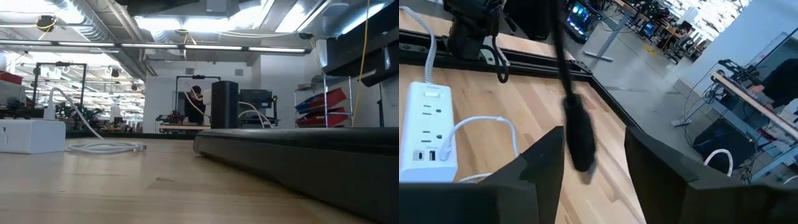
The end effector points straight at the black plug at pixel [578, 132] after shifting 0.9 cm left and 0.5 cm up.
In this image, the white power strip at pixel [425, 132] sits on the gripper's left.
